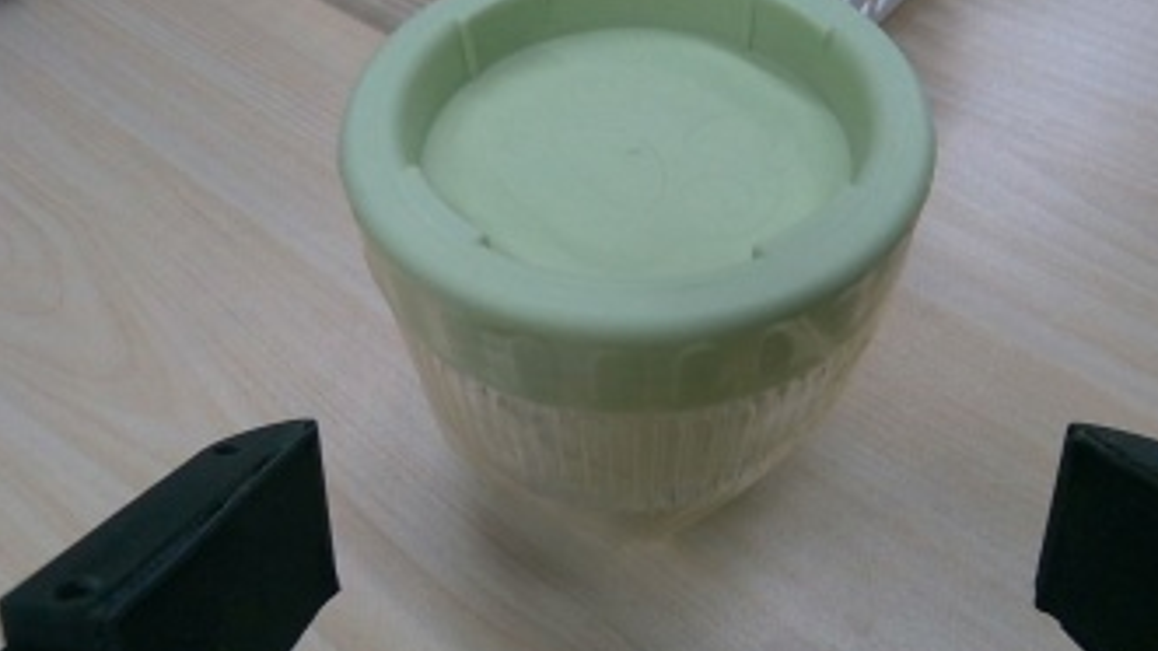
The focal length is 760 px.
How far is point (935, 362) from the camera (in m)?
0.17
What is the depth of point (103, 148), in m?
0.21
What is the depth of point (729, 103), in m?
0.12
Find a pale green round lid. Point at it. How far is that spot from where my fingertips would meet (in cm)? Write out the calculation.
Where the fingertips would meet: at (671, 439), depth ≈ 11.2 cm
Pale green round lid: at (634, 145), depth ≈ 11.1 cm
Ahead = object depth - fingertip depth = 11.1 - 11.2 = -0.1 cm
Right of the fingertips ≈ -0.5 cm
Down from the fingertips ≈ -4.3 cm
Total distance = sqrt(ahead^2 + right^2 + down^2) = sqrt((-0.1)^2 + (-0.5)^2 + (-4.3)^2) = 4.3 cm
